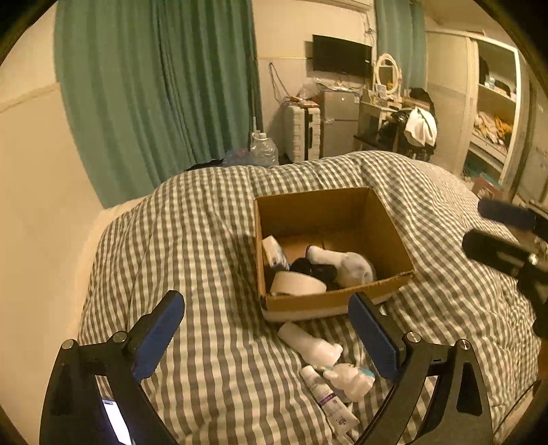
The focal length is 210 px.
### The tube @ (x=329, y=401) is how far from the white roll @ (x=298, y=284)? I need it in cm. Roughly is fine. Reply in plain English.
As the crow flies, the white roll @ (x=298, y=284) to the tube @ (x=329, y=401) is 17 centimetres.

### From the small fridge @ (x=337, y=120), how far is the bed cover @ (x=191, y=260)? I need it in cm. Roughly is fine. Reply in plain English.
The vector from the small fridge @ (x=337, y=120) to the bed cover @ (x=191, y=260) has a length of 201 centimetres.

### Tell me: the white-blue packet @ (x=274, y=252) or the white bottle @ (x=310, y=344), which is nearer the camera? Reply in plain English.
For the white-blue packet @ (x=274, y=252) versus the white bottle @ (x=310, y=344), closer to the camera is the white bottle.

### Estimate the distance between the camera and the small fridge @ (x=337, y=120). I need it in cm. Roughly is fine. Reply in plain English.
The depth of the small fridge @ (x=337, y=120) is 175 centimetres.

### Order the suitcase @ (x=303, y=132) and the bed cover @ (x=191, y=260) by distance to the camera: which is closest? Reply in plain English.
Comparing the suitcase @ (x=303, y=132) with the bed cover @ (x=191, y=260), the nearer to the camera is the bed cover.

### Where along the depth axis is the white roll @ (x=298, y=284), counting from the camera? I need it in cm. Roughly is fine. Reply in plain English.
The camera is separated from the white roll @ (x=298, y=284) by 27 centimetres.

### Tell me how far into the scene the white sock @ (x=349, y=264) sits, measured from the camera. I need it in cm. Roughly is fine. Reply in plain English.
The depth at the white sock @ (x=349, y=264) is 31 centimetres.

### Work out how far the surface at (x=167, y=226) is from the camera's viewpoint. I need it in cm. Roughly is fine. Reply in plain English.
Seen from the camera, the surface at (x=167, y=226) lies at a depth of 37 centimetres.

